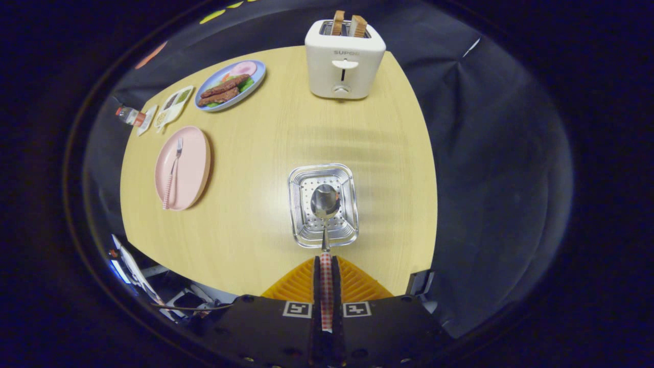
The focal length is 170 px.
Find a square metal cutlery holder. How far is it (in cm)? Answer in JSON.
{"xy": [347, 225], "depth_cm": 27.7}
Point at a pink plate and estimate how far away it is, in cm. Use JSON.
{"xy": [191, 163], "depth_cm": 26.4}
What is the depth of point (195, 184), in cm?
26.0
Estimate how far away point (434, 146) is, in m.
0.802
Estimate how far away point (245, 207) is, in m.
0.274
